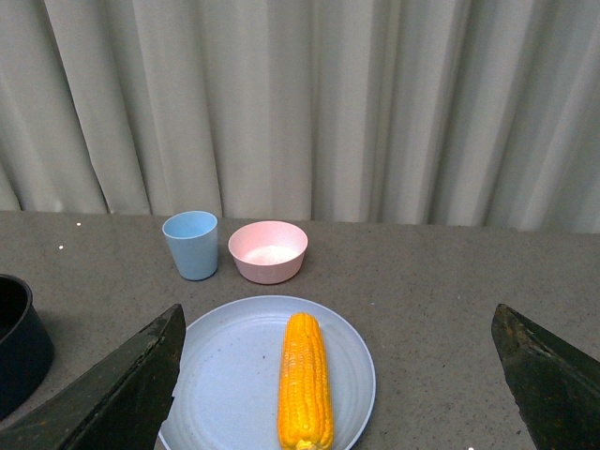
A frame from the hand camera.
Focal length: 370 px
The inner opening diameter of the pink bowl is 10.9 cm.
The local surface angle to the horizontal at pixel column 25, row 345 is 85°.
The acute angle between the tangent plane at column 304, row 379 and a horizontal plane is 2°.
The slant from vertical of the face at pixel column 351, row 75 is 1°.
